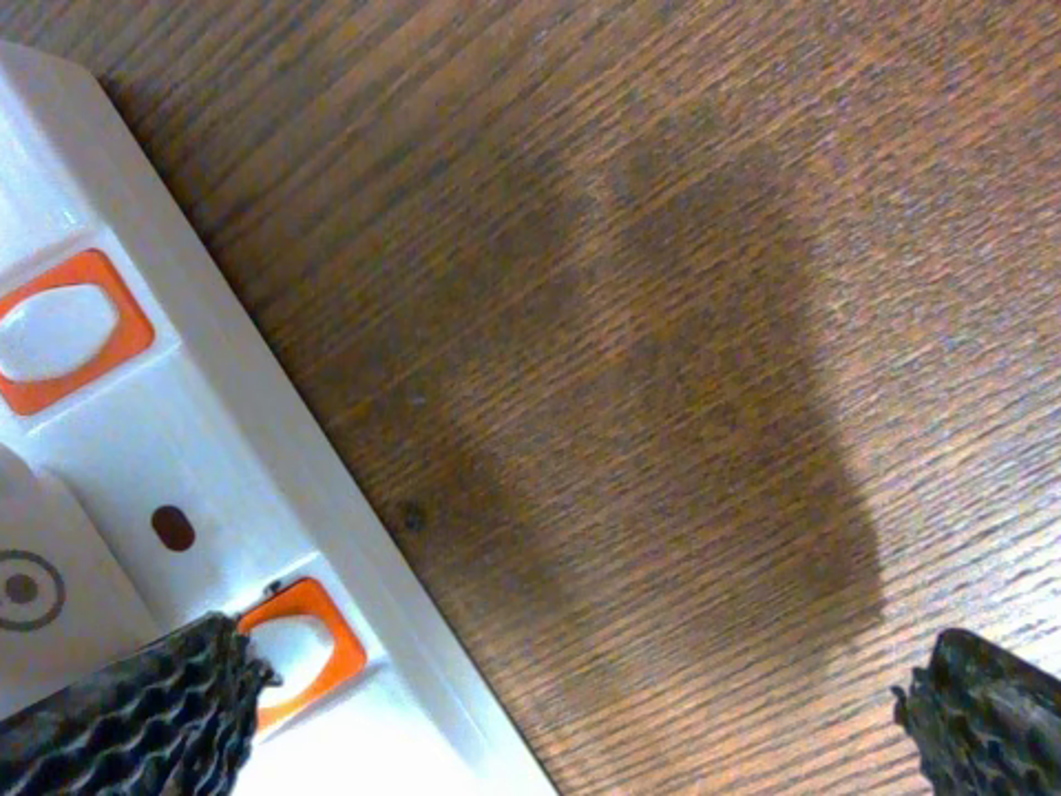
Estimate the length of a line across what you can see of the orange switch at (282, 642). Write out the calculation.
Real size ~ 1.5 cm
Edge pixels: (259, 607), (318, 698)
Size in the image = sqrt((318 - 259)**2 + (698 - 607)**2) = 108 px
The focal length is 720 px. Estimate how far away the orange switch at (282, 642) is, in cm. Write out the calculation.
Distance from the camera = focal length * real size / size in the image = 720 * 1.5 / 108 = 10.0 cm
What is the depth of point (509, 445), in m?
0.117
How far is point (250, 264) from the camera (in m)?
0.119
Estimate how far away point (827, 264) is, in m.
0.102
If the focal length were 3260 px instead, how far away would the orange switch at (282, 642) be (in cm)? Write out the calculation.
Distance from the camera = focal length * real size / size in the image = 3260 * 1.5 / 108 = 45.3 cm
